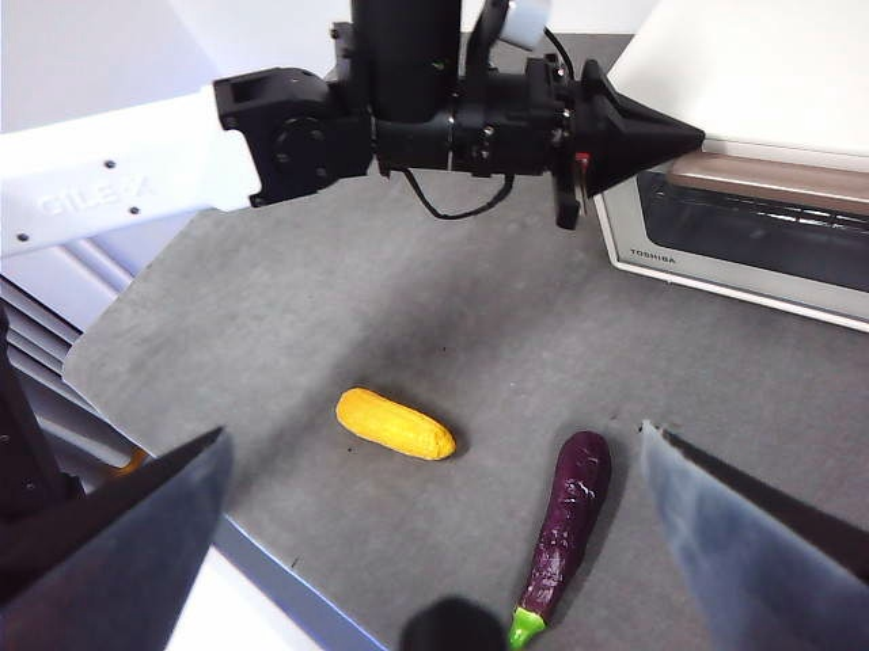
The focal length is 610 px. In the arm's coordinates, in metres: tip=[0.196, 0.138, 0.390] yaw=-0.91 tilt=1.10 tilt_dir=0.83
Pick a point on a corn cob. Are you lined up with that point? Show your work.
Corn cob: pixel (394, 425)
Spot straight below the gripper: below the image
Gap right in the image ≈ -0.156 m
Gap up in the image ≈ 0.223 m
Image right, in the arm's axes = (cos(yaw), sin(yaw)) = (cos(-0.91), sin(-0.91)) = (0.614, -0.790)
Image up, in the arm's axes = (-sin(yaw), cos(yaw)) = (0.790, 0.614)
Move = gap right × image right + gap up × image up = -0.156 × (0.614, -0.790) + 0.223 × (0.790, 0.614) = (0.080, 0.260) m
Goal = tip + move = (0.196, 0.138) + (0.080, 0.260) = (0.276, 0.398) m
Distance to move = √(0.080² + 0.260²) = 0.272 m
Lined up (within 0.02 m)? 0.272 ≥ 0.02, so no
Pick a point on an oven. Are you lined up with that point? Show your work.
Oven: pixel (761, 231)
Spot straight below the gripper: below the image
Gap right in the image ≈ 0.164 m
Gap up in the image ≈ 0.278 m
Image right, in the arm's axes = (cos(yaw), sin(yaw)) = (cos(-0.91), sin(-0.91)) = (0.614, -0.790)
Image up, in the arm's axes = (-sin(yaw), cos(yaw)) = (0.790, 0.614)
Move = gap right × image right + gap up × image up = 0.164 × (0.614, -0.790) + 0.278 × (0.790, 0.614) = (0.320, 0.041) m
Goal = tip + move = (0.196, 0.138) + (0.320, 0.041) = (0.516, 0.179) m
Distance to move = √(0.320² + 0.041²) = 0.323 m
Lined up (within 0.02 m)? 0.323 ≥ 0.02, so no
